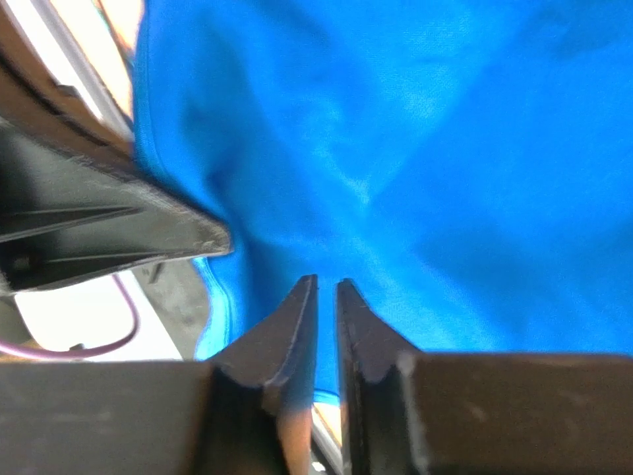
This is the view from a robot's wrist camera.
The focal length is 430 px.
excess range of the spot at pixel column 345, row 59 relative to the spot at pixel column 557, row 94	1.5 in
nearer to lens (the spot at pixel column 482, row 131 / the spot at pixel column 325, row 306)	the spot at pixel column 482, row 131
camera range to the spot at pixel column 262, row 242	7.4 in
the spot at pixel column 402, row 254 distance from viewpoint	7.0 in
